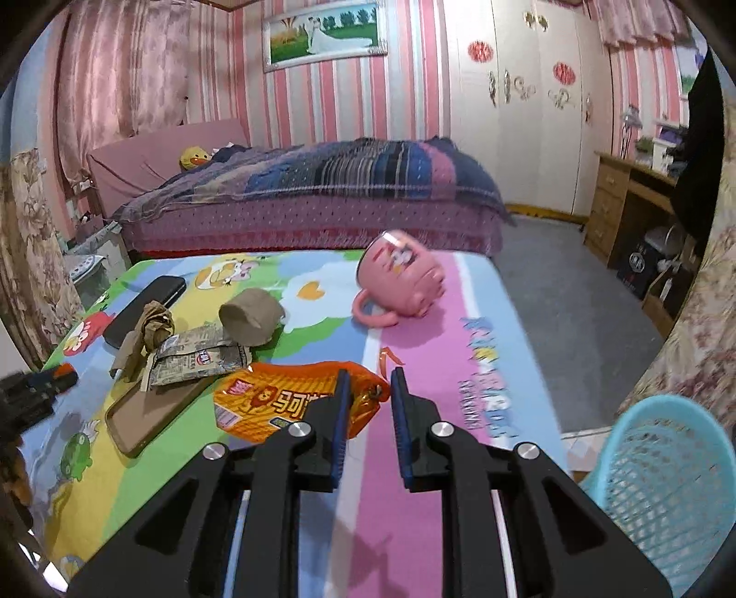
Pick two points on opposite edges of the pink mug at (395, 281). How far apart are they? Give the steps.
Actual size ≈ 10.0 cm
Opposite edges: (360, 322), (425, 248)
Size in pixels = √((425 − 360)² + (322 − 248)²) = 98 px
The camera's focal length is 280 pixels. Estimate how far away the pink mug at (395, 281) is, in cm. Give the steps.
Distance = focal length × actual size / size in pixels = 280 × 10.0 / 98 = 28.6 cm
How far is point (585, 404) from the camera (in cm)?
67.6
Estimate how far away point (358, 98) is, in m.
2.323
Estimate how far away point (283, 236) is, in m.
1.110
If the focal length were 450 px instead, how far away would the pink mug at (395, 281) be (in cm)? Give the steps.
Distance = focal length × actual size / size in pixels = 450 × 10.0 / 98 = 45.9 cm
